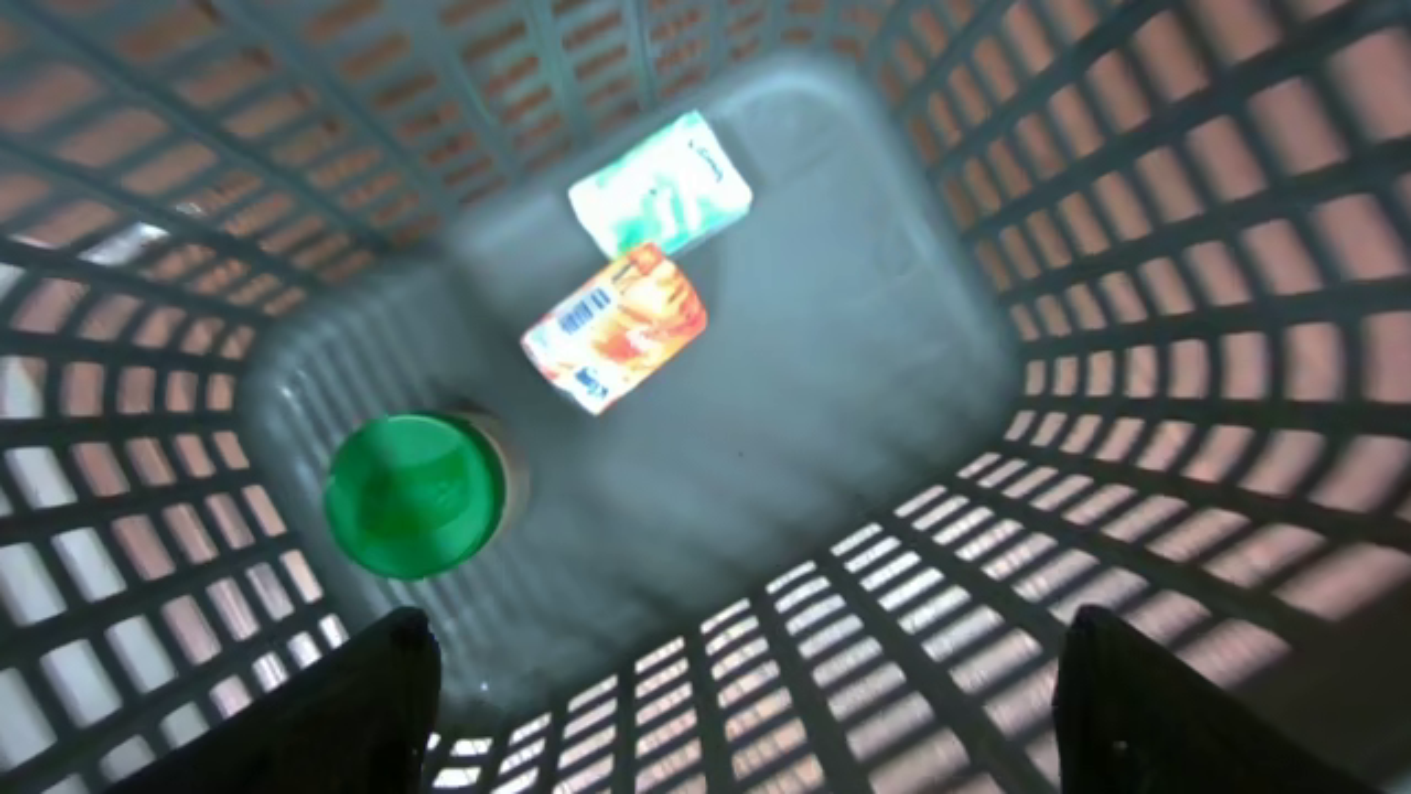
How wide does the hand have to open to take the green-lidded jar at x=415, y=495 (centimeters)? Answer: 6.8cm
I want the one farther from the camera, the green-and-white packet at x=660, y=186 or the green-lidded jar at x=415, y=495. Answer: The green-and-white packet
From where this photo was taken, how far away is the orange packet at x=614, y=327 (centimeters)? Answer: 31.6cm
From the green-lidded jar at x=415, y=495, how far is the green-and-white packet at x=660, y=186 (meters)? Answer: 0.176m
